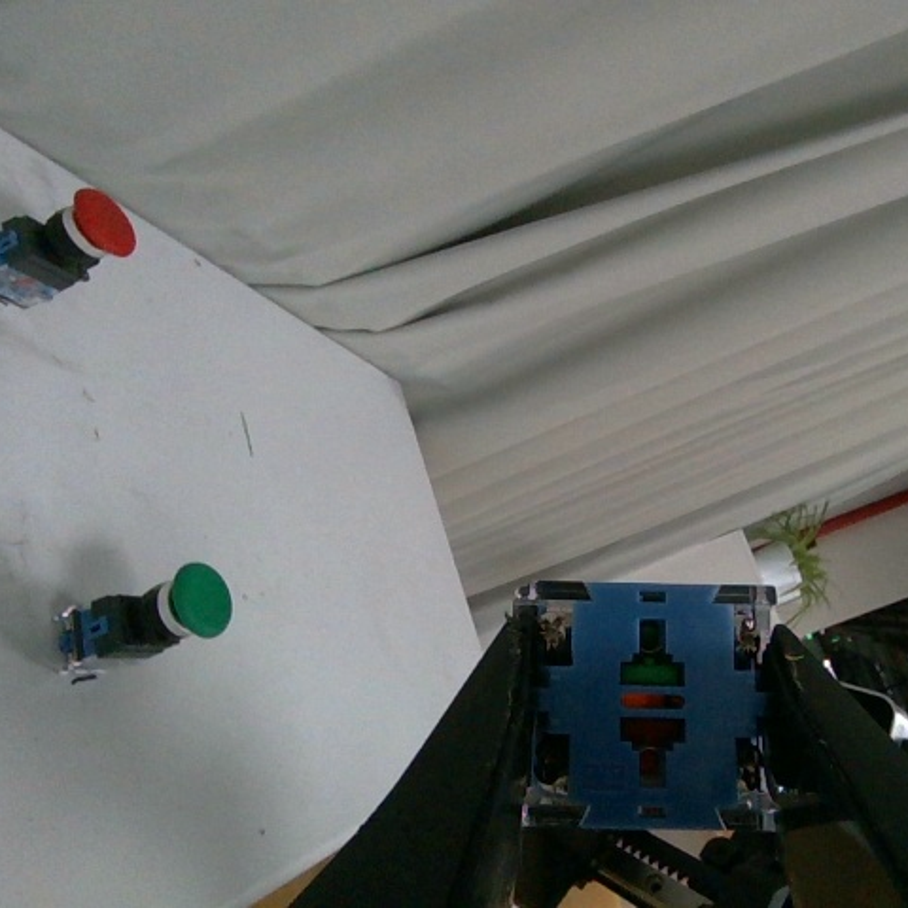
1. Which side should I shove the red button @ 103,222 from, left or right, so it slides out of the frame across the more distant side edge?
left
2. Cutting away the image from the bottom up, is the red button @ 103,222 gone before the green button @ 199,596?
no
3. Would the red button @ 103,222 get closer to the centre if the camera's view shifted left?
yes
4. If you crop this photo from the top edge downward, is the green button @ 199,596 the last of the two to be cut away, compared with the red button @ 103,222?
yes
